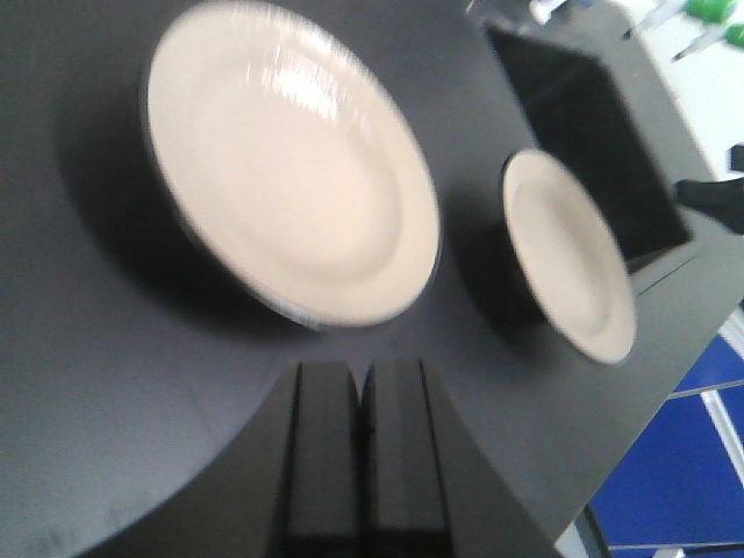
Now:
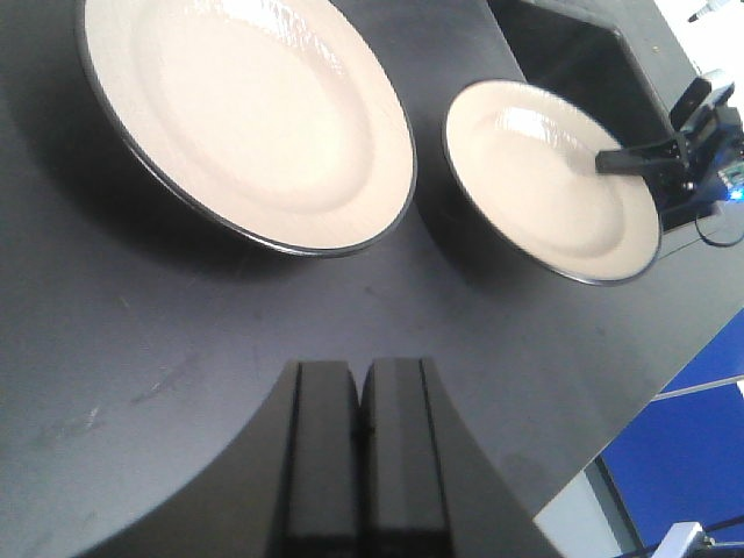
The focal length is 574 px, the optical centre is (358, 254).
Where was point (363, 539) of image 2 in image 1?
on the gripper
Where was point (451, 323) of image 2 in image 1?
[465, 372]
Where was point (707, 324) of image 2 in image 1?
[686, 355]
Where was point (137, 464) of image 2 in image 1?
hidden
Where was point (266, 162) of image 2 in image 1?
[308, 230]
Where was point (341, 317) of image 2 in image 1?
hidden
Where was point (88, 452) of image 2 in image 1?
hidden
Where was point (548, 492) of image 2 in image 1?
[553, 535]
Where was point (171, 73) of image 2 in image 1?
[221, 146]
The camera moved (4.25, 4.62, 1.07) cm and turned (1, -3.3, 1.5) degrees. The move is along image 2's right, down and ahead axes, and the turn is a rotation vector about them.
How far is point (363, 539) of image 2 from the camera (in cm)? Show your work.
In image 1: it moves with the camera, so can't triangulate
Estimated depth ~ 7.3 cm
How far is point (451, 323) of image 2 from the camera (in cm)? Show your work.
In image 1: (465, 372)
Lens distortion: small
With the camera's turn undone = (465, 372) rotated by (-1, 3.3, -1.5) degrees = (503, 381)
Parallax in y = 381 - 323 = 58 px
Pixels from centre = 381 - 254 = 127 px
Depth = (focal length * move down - pixels from centre * move ahead) / parallax = (574 * 4.62 - 127 * 1.07) / 58 = (2651.88 - 135.89) / 58 = 2515.99 / 58 = 43.4 cm
